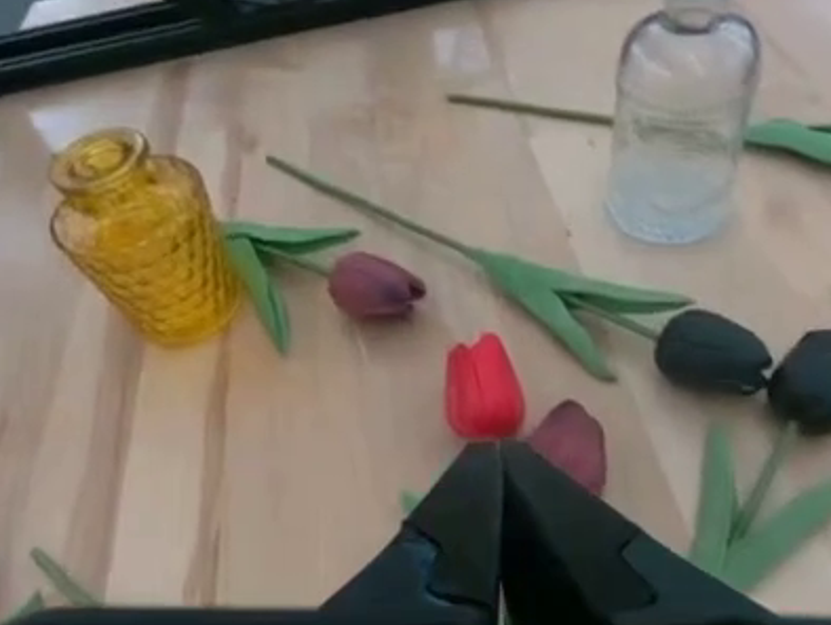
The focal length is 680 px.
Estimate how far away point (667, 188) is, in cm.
33.2
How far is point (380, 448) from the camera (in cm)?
30.1
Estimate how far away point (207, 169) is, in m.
0.454
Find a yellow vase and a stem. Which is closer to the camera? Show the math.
Yellow vase: at (136, 235), depth ≈ 30.4 cm
Stem: at (277, 163), depth ≈ 44.3 cm
Depths: 30.4 < 44.3
Closer: yellow vase
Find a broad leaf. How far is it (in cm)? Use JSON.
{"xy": [798, 522], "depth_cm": 25.1}
